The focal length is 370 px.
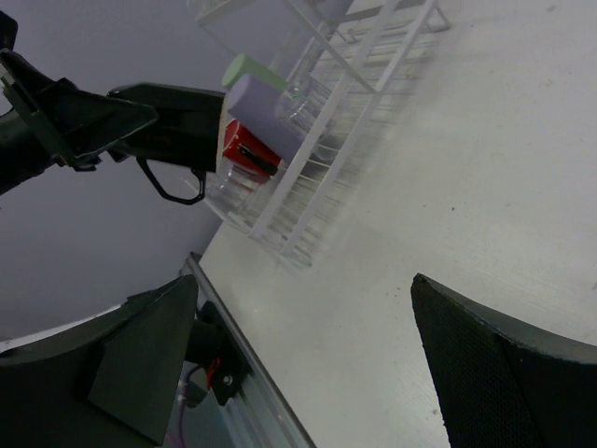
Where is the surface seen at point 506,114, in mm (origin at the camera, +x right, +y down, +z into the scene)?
(206, -119, 374)

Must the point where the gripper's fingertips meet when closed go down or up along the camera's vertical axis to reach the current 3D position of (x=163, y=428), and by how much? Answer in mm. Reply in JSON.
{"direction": "down", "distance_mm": 44}

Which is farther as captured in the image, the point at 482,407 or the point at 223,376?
the point at 223,376

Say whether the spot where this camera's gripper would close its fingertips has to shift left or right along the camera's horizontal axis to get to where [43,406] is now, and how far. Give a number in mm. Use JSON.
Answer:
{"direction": "left", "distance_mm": 44}

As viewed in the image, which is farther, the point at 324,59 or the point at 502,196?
the point at 324,59

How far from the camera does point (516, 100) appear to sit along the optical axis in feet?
1.219

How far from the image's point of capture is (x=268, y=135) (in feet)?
1.759

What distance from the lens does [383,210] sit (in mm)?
445

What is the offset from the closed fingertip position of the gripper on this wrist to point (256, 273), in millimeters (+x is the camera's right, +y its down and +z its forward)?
(-78, 52, 445)

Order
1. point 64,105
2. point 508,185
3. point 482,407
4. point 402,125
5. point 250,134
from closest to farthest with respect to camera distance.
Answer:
point 482,407 < point 64,105 < point 508,185 < point 402,125 < point 250,134

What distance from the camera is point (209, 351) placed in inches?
21.22

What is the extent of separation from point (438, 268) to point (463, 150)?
0.135 m

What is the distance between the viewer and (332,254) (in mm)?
480

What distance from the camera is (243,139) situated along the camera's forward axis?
559 millimetres

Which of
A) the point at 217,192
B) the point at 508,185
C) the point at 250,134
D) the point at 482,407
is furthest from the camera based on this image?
the point at 217,192

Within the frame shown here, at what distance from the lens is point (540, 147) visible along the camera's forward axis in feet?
1.088

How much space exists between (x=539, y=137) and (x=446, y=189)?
0.313 feet

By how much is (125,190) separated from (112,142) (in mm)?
430

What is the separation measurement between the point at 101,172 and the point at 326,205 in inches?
17.59

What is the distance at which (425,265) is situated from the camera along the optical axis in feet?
1.214

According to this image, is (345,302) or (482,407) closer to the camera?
(482,407)

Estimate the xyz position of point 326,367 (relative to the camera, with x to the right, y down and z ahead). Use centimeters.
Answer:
(2.3, 15.3, 40.8)

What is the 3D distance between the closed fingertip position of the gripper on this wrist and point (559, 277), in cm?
23.6

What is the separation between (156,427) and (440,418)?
0.866ft

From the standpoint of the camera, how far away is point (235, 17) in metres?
0.707

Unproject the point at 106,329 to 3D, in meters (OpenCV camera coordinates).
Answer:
(-0.048, 0.024, 0.088)

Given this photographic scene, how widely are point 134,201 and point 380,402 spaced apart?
1.983 ft
